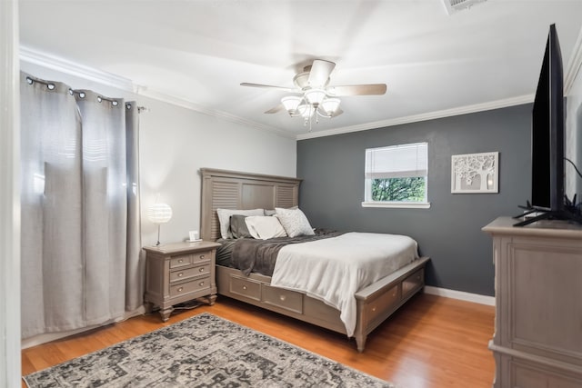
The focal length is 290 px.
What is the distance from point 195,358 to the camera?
224 centimetres

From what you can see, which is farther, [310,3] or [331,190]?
[331,190]

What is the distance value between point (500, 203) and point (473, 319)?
140 centimetres

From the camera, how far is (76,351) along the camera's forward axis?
2.37 m

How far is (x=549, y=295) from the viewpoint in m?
1.27

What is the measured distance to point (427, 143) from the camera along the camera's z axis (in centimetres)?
402

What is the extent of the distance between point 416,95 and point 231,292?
3063mm

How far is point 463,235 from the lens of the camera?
3703 millimetres

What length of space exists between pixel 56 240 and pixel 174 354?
1.37m

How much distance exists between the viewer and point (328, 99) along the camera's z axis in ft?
8.68

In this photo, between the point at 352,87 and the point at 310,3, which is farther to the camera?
the point at 352,87

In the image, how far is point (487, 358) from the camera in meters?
2.27

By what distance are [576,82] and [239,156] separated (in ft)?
12.2

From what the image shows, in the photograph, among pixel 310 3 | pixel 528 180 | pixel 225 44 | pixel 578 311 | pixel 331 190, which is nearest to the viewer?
pixel 578 311

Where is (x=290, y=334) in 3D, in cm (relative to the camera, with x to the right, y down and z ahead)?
(0, 128, 267)

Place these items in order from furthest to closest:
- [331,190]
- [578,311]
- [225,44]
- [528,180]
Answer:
[331,190], [528,180], [225,44], [578,311]

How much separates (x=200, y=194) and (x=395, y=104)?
2.68 metres

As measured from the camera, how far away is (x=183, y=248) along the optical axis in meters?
3.10

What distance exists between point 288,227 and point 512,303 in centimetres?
279

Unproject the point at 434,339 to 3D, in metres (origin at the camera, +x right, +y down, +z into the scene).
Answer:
(1.27, 1.29, 2.60)

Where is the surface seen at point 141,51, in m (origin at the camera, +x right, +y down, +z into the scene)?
(-1.24, -1.19, 2.45)

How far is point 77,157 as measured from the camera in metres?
2.58

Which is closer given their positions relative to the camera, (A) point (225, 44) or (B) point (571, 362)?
(B) point (571, 362)
